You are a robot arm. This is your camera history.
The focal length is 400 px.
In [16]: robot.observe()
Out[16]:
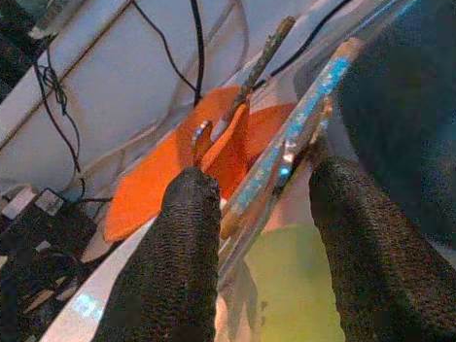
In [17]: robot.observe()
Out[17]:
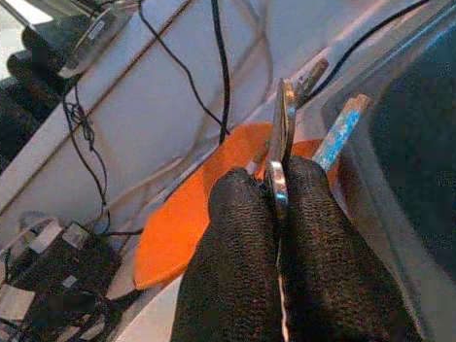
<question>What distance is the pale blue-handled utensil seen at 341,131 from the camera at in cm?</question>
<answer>Around 12.8 cm.</answer>
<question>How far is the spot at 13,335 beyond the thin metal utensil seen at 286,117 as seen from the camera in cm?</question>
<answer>Around 49.5 cm.</answer>
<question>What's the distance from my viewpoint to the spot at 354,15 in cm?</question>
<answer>Around 46.3 cm.</answer>
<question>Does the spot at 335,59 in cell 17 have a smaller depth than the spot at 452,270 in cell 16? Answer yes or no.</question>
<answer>No.</answer>
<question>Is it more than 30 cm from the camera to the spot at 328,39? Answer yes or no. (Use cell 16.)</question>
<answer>Yes.</answer>
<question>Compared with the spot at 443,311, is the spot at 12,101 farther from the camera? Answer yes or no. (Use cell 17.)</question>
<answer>Yes.</answer>
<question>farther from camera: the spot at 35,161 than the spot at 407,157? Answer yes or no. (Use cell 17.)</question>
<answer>Yes.</answer>
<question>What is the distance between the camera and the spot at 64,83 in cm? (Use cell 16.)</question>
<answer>Around 55.2 cm.</answer>
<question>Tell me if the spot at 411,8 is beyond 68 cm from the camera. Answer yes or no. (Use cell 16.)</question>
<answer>No.</answer>
